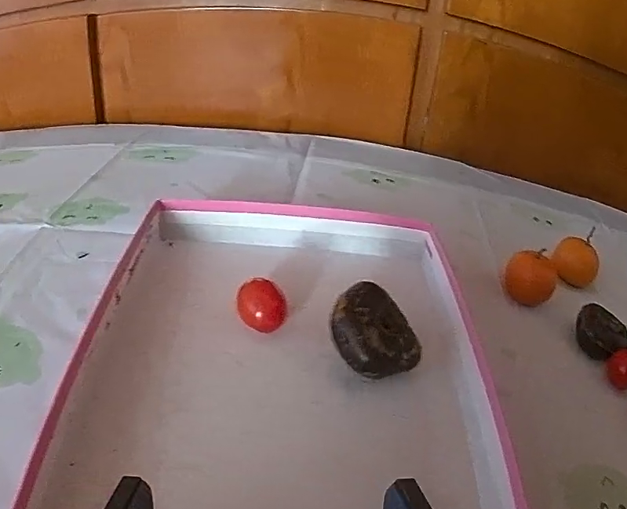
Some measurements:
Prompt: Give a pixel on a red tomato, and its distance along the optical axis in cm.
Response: column 260, row 304, 24.6 cm

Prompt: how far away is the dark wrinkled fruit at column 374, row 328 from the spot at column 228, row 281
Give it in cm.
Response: around 10.5 cm

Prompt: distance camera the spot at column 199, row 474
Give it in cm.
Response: around 18.1 cm

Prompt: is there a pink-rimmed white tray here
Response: yes

